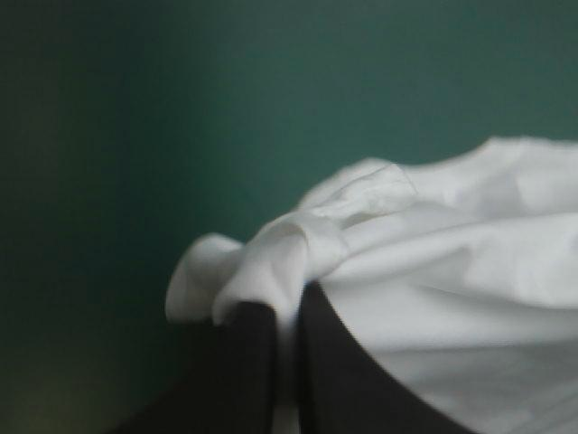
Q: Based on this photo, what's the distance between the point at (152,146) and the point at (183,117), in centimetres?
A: 3.9
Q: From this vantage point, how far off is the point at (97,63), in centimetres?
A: 41.2
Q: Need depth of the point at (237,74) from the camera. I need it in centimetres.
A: 41.9
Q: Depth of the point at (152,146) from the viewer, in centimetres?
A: 39.6
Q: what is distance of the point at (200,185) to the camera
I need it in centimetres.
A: 38.9
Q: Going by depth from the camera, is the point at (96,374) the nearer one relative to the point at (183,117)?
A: Yes
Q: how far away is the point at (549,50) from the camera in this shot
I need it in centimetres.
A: 44.7
